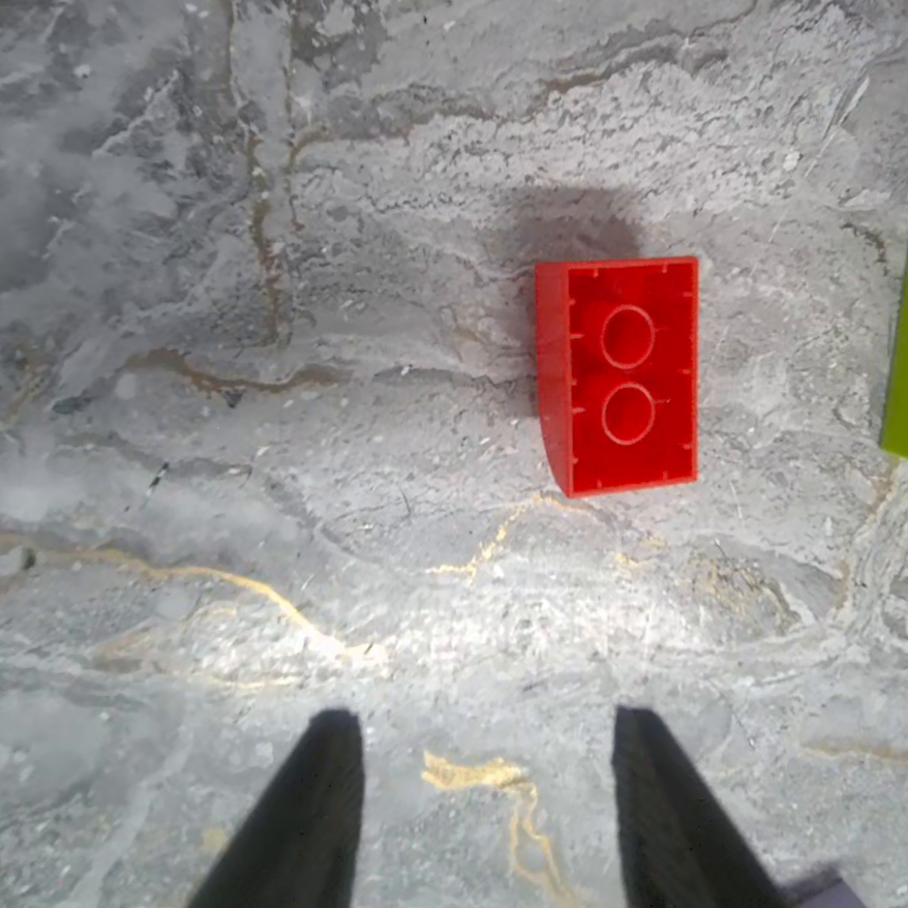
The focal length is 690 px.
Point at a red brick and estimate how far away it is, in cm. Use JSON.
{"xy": [622, 374], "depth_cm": 15.5}
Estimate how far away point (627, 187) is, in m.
0.171
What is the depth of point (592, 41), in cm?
16.4
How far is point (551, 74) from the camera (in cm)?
16.3
